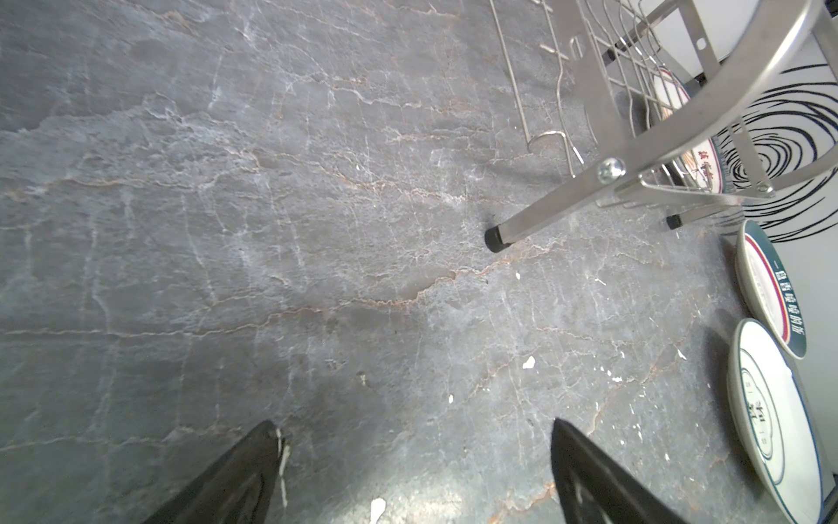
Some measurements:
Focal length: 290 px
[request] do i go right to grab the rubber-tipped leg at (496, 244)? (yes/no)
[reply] yes
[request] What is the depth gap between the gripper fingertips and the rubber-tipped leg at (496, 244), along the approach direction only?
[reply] Something like 0.114 m.
